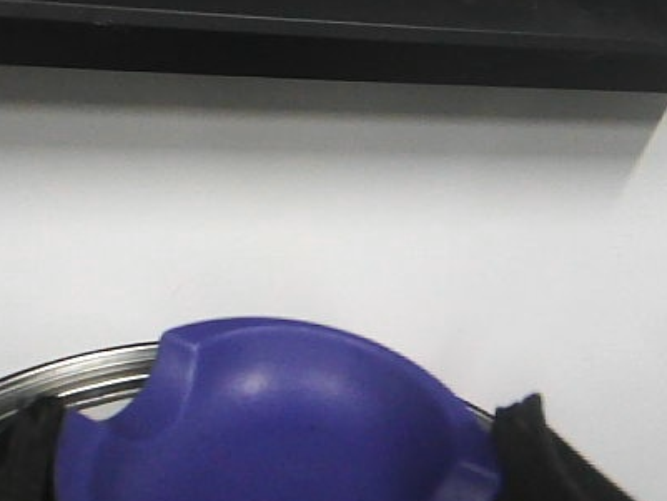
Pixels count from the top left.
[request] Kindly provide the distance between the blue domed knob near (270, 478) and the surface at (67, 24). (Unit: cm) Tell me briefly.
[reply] approx 21.0 cm
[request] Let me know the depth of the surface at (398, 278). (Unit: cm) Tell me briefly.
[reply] 43.5 cm.
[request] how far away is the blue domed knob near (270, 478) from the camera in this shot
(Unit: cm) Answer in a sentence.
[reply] I'd say 12.0 cm.
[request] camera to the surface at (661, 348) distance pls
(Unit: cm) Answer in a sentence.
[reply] That's 50.7 cm.
